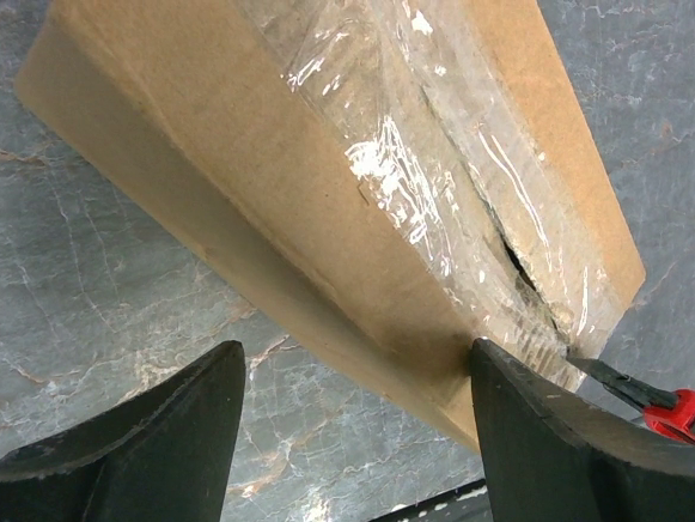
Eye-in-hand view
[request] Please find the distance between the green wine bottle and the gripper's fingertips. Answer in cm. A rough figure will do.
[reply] not in view
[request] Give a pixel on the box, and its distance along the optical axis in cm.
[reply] (241, 144), 10 cm
